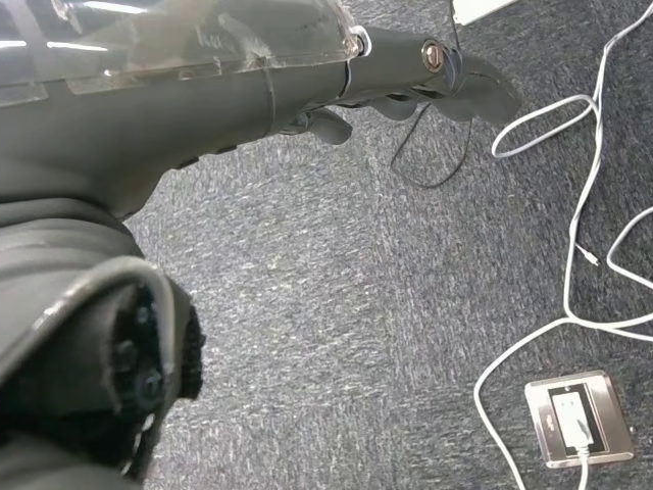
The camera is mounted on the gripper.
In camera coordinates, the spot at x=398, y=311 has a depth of 77.8 cm.
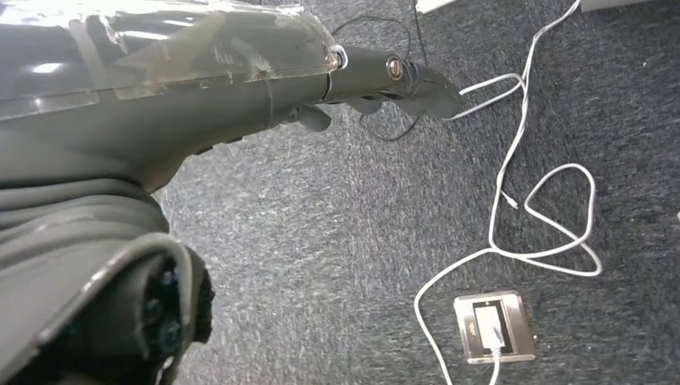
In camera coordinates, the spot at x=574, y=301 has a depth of 65.0 cm.
